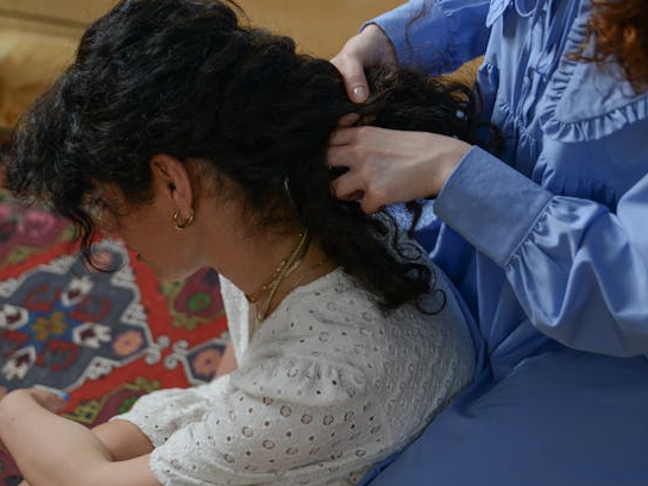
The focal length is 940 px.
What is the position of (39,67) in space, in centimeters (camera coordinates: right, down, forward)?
(-89, -55, 296)

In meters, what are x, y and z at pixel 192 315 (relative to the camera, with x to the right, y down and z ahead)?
(-0.31, 0.17, 2.18)

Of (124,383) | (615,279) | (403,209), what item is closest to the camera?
(615,279)

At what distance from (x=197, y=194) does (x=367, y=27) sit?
0.42 m

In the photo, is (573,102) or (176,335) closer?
(573,102)

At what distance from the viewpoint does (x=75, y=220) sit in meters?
1.18

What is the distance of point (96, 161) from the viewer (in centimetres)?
107

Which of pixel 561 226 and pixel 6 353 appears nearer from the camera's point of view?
pixel 561 226

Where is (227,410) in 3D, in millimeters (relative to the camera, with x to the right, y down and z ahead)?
(-112, 196, 1099)

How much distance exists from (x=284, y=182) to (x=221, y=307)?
1112 millimetres

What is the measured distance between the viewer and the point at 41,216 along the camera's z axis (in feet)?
7.93

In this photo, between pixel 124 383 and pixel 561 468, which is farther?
pixel 124 383

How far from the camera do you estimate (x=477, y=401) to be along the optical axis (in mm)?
1202

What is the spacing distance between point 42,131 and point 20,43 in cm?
212

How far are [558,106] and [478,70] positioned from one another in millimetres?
274

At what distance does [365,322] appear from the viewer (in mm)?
1122

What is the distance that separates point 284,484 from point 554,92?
1.85ft

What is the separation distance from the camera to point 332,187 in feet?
3.61

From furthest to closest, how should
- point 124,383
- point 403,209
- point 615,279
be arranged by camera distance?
point 124,383
point 403,209
point 615,279

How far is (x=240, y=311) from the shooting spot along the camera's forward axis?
4.58 feet

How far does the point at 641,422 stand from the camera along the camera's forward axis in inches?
44.7

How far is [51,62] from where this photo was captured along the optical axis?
2.99m

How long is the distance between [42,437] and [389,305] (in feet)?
1.72
